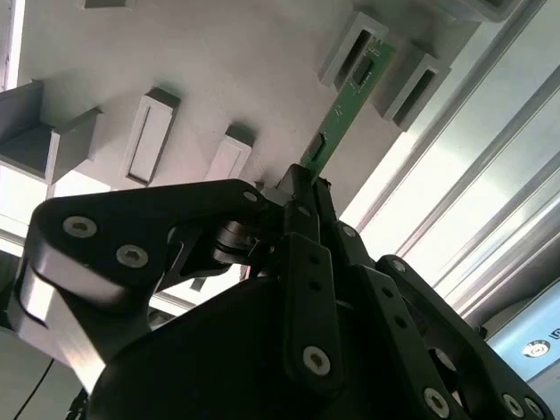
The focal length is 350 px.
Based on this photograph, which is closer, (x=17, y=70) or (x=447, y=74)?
(x=447, y=74)

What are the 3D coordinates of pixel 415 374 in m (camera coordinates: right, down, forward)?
(0.027, 0.033, 0.070)

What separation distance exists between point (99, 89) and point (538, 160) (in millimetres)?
266

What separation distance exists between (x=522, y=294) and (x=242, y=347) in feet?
0.939

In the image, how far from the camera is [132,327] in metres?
0.071

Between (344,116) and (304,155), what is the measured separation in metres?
0.028

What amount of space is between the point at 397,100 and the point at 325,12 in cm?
5.6

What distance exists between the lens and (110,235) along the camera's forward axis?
76mm

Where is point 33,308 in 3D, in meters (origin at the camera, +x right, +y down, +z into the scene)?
(-0.054, 0.022, 0.077)

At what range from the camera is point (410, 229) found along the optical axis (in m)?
0.249

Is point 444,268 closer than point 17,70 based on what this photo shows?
No

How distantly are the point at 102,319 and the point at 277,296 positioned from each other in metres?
0.037

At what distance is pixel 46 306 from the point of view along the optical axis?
0.074 m

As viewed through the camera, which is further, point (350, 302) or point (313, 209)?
point (313, 209)

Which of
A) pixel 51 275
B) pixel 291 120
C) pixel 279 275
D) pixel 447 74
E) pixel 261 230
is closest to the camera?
pixel 51 275

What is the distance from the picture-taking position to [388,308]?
88 mm

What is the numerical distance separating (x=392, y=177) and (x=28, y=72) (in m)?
0.223

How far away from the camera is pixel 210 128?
0.677 ft

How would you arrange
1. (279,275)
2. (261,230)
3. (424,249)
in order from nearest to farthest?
(279,275) < (261,230) < (424,249)

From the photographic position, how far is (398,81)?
17.8 centimetres

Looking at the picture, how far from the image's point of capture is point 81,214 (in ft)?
0.254

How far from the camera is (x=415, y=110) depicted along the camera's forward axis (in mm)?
176

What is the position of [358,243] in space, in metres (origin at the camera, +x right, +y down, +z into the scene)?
(0.028, 0.012, 0.128)
